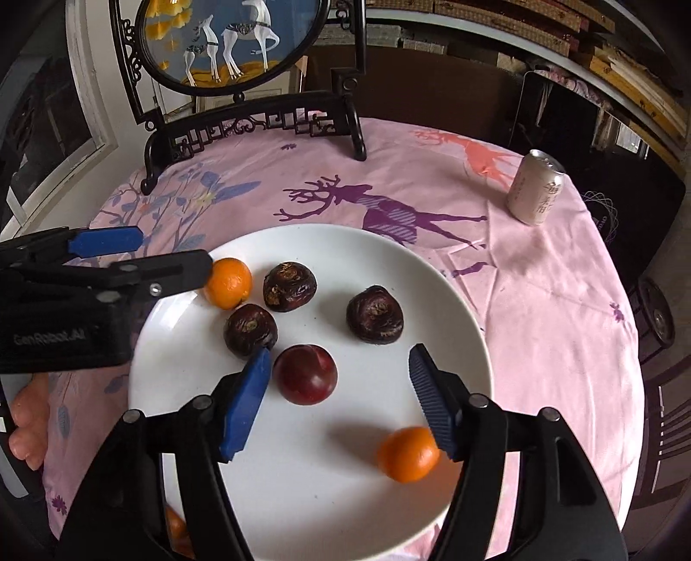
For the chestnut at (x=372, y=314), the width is 0.04 meters.
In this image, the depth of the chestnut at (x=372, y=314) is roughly 0.18 meters.
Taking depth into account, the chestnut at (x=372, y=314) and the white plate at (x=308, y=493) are 0.13 meters apart.
